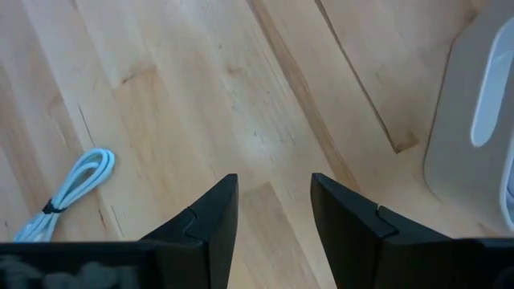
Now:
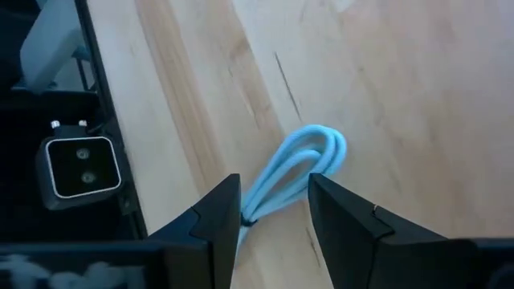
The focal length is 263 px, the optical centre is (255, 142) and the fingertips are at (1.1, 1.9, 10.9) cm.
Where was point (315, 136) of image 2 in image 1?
[97, 155]
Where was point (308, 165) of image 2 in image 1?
[91, 171]
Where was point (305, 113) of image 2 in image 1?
[96, 142]
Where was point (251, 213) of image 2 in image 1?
[59, 202]
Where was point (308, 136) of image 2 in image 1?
[94, 154]
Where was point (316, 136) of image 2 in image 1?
[98, 155]
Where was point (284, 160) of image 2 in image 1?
[79, 167]
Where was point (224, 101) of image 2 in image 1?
[45, 133]
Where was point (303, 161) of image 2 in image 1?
[88, 168]
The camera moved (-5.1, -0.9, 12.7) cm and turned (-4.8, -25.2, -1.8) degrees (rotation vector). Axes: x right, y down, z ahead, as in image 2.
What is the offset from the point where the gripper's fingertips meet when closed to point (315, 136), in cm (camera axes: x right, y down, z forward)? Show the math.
Same point in image 1: (97, 155)
Lens distortion: small
With the camera's turn undone = (97, 155) rotated by (4.8, 25.2, 1.8) degrees = (228, 130)
Parallax in x = 228 - 315 = -87 px
Pixels from centre = 228 - 255 = -27 px
Depth = (focal length × move right - pixels from centre × move ahead) / parallax = (263 × (-5.1) - (-27) × 12.7) / (-87) = (-1341.3 - (-342.9)) / (-87) = -998.4 / (-87) = 11.5 cm
Right of the camera = (x - centre x) × depth / focal length = (315 - 255) × 11.5 / 263 = 2.6 cm
Down from the camera = (y - centre y) × depth / focal length = (136 - 142) × 11.5 / 263 = -0.3 cm
From the fingertips = (right, down, depth) - fingertips = (2.6, -0.3, 11.5) - (1.1, 1.9, 10.9) = (1.5, -2.2, 0.6) cm
Between the fingers? no
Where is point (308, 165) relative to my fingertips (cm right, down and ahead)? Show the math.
Same point in image 1: (91, 171)
Lens distortion: small
With the camera's turn undone = (91, 171) rotated by (4.8, 25.2, 1.8) degrees = (224, 143)
Parallax in x = 224 - 308 = -84 px
Pixels from centre = 224 - 255 = -31 px
Depth = (focal length × move right - pixels from centre × move ahead) / parallax = (263 × (-5.1) - (-31) × 12.7) / (-84) = (-1341.3 - (-393.7)) / (-84) = -947.6 / (-84) = 11.3 cm
Right of the camera = (x - centre x) × depth / focal length = (308 - 255) × 11.3 / 263 = 2.3 cm
Down from the camera = (y - centre y) × depth / focal length = (165 - 142) × 11.3 / 263 = 1.0 cm
From the fingertips = (right, down, depth) - fingertips = (2.3, 1.0, 11.3) - (1.1, 1.9, 10.9) = (1.2, -0.9, 0.4) cm
Between the fingers? maybe
